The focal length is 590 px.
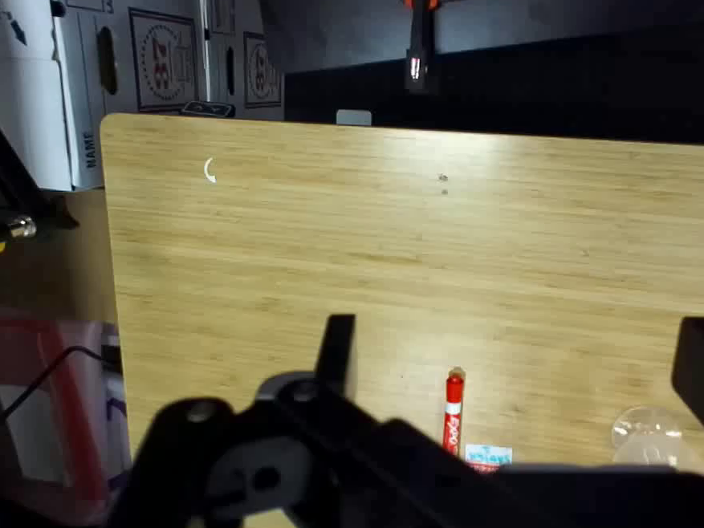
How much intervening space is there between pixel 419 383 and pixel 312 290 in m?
0.155

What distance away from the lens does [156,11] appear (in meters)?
0.929

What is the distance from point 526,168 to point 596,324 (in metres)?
0.170

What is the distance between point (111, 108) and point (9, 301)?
38.6cm

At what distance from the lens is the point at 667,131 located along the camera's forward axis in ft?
3.714

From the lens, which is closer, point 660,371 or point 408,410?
point 660,371

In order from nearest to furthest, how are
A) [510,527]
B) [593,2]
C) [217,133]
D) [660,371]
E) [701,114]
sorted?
[510,527] → [593,2] → [660,371] → [217,133] → [701,114]

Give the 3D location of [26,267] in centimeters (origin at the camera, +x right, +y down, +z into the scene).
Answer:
(-50.5, 0.6, 97.9)

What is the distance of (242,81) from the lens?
3.884 ft

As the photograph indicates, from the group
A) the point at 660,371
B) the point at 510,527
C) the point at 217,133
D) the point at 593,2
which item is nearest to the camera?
the point at 510,527

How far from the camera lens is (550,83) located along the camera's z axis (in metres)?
1.181

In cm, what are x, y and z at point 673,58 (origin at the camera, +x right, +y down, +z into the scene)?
(62.5, -40.2, 109.4)

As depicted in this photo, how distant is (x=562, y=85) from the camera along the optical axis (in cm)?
117.4

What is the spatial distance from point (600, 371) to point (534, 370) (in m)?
0.066

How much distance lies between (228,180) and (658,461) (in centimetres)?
52.7

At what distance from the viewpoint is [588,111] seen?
1.171 meters

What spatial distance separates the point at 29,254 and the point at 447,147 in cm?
72.2

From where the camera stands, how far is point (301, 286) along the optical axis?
2.149ft

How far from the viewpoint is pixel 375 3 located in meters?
0.541

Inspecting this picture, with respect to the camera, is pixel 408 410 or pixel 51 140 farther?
pixel 51 140

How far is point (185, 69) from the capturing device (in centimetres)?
100.7

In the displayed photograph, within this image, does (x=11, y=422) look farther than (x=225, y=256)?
Yes

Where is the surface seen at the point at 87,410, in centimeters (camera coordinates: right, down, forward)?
(-45.3, 25.4, 106.9)
